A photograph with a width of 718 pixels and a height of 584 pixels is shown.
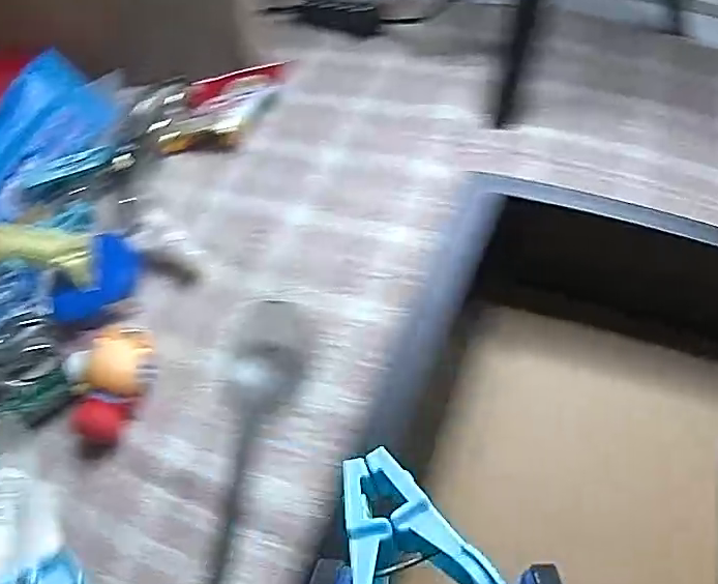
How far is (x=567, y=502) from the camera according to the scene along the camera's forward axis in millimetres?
198

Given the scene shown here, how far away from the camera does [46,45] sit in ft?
1.22

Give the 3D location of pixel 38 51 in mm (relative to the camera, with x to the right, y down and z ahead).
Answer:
(-219, -173, 377)

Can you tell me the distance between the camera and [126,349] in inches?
10.10

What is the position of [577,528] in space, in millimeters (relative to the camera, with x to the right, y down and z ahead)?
(72, 77, 192)

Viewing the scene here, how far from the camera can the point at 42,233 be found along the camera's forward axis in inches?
11.20

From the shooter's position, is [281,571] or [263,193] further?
[263,193]

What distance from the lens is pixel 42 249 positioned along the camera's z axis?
0.28 metres

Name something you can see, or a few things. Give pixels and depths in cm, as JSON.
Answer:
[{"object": "light-blue clothespin", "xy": [396, 552], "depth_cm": 11.9}]

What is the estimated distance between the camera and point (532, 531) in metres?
0.19

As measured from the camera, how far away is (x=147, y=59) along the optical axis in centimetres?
36.5

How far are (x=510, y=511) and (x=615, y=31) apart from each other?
0.30 metres

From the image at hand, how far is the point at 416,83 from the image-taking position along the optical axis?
343 mm

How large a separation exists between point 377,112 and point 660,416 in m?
0.21

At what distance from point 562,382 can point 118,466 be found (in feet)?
0.59

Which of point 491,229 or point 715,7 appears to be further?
point 715,7

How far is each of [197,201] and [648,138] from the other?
0.23 meters
